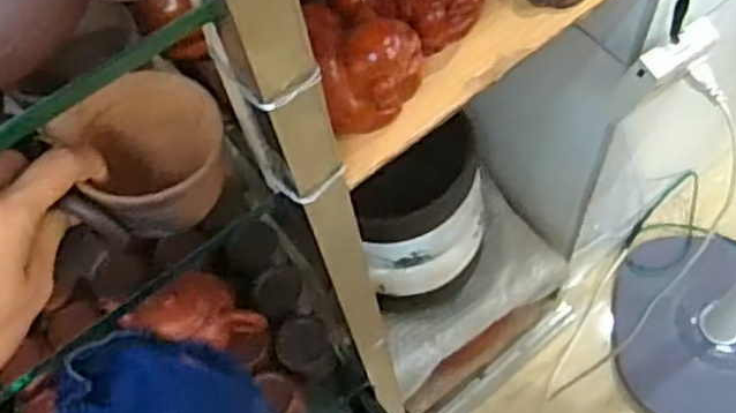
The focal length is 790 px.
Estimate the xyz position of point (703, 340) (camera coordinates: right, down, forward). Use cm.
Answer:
(49.6, 19.8, 115.4)

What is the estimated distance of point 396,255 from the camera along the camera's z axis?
85.4 centimetres

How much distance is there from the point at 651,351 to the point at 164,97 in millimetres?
939

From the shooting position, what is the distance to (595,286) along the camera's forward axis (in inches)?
47.52

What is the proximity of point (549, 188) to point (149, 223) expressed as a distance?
66.4 centimetres

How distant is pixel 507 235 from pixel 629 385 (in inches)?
13.29

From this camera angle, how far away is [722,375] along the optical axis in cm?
116.1

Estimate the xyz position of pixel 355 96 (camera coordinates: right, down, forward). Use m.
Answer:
(-0.007, -0.066, 0.466)

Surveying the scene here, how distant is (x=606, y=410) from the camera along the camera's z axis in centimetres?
115.1

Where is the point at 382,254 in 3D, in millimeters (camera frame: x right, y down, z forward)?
(16, 50, 850)

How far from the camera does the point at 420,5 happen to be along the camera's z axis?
46.6 centimetres

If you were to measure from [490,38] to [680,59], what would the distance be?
0.677 feet

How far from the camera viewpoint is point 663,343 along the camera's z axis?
3.825 feet

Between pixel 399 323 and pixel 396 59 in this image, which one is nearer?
pixel 396 59

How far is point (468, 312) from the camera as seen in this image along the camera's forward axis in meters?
0.98

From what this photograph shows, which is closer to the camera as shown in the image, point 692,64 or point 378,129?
point 378,129

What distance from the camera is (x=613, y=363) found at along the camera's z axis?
1.17 m

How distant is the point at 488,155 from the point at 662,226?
0.38 metres

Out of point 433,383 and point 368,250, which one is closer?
point 368,250

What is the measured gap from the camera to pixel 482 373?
3.753 feet

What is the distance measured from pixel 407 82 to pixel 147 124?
152mm

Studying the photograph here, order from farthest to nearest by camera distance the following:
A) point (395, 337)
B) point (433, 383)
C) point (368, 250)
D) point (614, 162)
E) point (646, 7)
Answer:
1. point (614, 162)
2. point (433, 383)
3. point (395, 337)
4. point (368, 250)
5. point (646, 7)

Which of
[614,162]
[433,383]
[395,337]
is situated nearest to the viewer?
[395,337]
